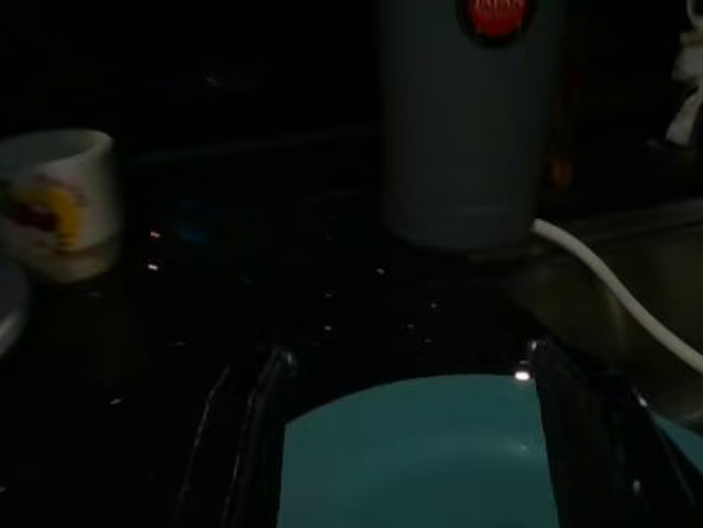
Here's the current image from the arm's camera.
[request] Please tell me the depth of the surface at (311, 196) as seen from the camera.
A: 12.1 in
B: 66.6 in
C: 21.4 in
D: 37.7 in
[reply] C
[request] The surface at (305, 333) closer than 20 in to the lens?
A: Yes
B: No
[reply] A
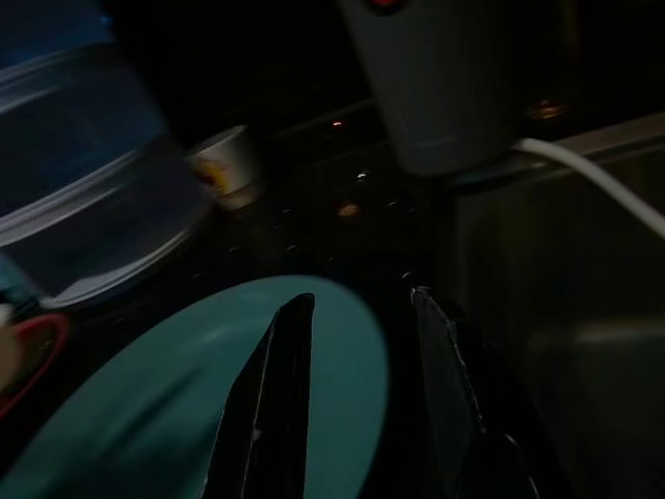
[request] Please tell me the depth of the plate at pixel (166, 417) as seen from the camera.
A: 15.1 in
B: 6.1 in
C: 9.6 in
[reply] C
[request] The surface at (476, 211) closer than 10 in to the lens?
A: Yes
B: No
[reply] B
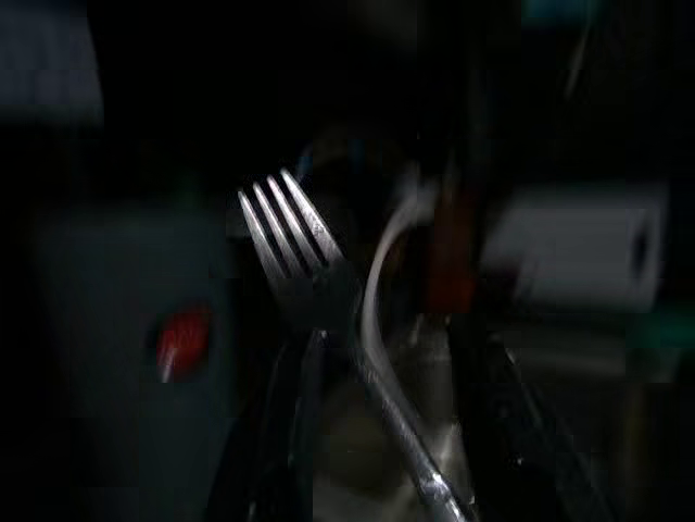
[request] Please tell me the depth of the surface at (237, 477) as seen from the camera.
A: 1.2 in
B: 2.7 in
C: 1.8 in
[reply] B
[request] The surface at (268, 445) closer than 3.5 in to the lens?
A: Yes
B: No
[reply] A
